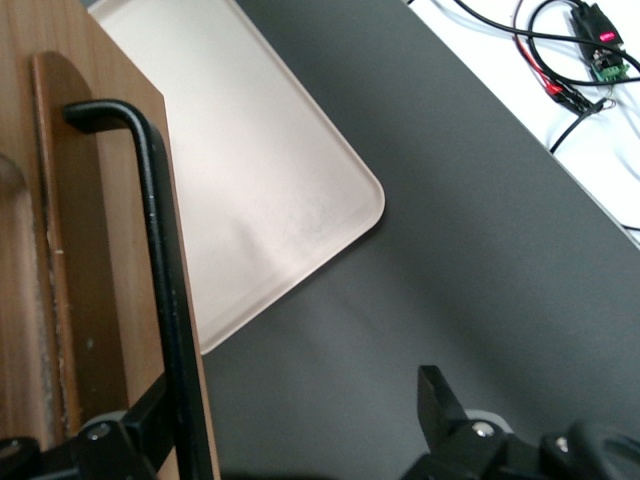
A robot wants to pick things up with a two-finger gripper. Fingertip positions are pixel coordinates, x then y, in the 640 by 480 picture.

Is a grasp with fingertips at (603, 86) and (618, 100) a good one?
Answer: No

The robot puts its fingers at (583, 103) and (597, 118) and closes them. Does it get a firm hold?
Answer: Yes

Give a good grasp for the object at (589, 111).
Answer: [[571, 108], [590, 128]]

